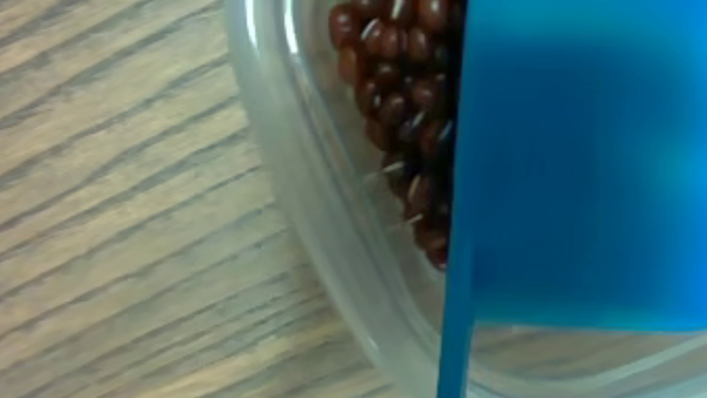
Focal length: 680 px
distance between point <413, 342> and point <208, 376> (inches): 2.2
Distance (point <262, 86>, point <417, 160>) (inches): 2.2
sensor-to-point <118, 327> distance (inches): 7.3
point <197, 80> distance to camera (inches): 6.8
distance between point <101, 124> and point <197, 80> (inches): 1.0
